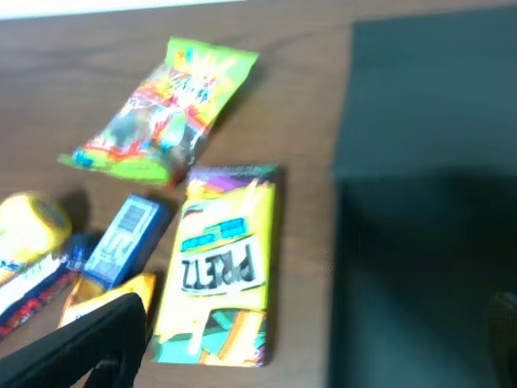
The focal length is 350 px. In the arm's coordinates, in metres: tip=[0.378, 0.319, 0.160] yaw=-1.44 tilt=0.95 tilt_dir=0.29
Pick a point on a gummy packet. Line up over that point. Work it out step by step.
Gummy packet: pixel (142, 150)
Spot straight below the gripper: (361, 360)
Offset right in the image ≈ -0.188 m
Offset up in the image ≈ 0.175 m
Image right, in the arm's axes = (cos(yaw), sin(yaw)) = (cos(-1.44), sin(-1.44)) = (0.130, -0.991)
Image up, in the arm's axes = (-sin(yaw), cos(yaw)) = (0.991, 0.130)
Move = offset right × image right + offset up × image up = -0.188 × (0.130, -0.991) + 0.175 × (0.991, 0.130) = (0.149, 0.209) m
New position = tip + move = (0.378, 0.319) + (0.149, 0.209) = (0.527, 0.528) m
Distance to move = √(0.149² + 0.209²) = 0.257 m
Already lined up (within 0.02 m)? 0.257 ≥ 0.02, so no
